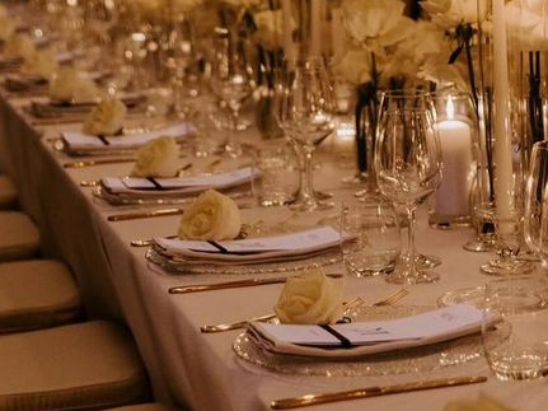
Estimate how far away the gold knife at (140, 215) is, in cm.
291.4
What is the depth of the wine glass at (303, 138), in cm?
276.2
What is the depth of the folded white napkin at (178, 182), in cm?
305.9
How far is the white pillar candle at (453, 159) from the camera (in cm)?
269.7
